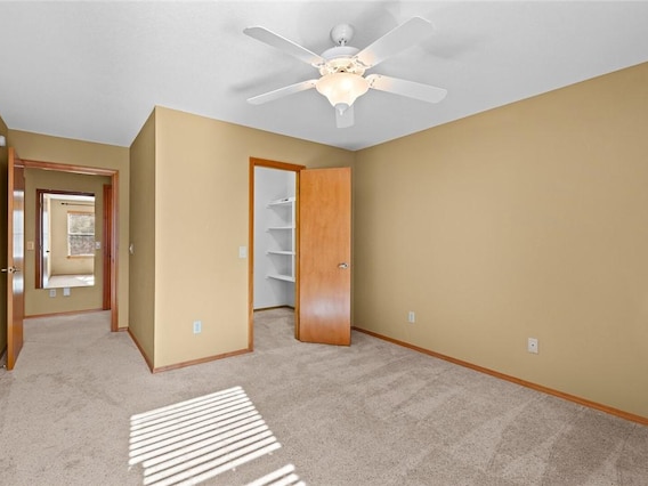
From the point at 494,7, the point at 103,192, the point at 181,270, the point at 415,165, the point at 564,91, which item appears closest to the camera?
the point at 494,7

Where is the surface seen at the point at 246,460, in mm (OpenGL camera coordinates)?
(-413, -1163, -1826)

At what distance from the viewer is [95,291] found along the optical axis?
17.4 feet

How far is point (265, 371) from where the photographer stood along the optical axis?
3054 mm

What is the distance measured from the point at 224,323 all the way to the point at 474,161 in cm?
288

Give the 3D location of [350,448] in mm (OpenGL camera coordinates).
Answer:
(151, -1172, -1950)

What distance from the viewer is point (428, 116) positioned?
3.30 m

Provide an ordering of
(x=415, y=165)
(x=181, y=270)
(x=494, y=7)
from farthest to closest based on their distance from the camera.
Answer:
(x=415, y=165) > (x=181, y=270) > (x=494, y=7)

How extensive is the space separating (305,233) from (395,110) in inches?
64.9

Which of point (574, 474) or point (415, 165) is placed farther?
point (415, 165)

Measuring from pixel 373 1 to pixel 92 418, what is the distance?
9.74 ft

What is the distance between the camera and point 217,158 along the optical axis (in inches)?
132

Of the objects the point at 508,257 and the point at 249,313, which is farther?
the point at 249,313

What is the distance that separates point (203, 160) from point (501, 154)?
8.96 ft

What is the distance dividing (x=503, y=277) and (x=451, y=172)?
3.70 feet

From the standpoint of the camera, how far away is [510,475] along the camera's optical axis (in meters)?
1.76

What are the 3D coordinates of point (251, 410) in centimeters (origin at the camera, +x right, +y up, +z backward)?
(-50, -116, -236)

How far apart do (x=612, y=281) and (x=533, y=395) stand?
1.02 meters

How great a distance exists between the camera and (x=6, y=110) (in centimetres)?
312

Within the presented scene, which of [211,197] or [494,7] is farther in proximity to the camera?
[211,197]

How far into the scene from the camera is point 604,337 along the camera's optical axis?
8.08 ft

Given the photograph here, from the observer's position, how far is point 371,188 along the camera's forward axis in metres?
4.32

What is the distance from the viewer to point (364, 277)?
4.41 meters
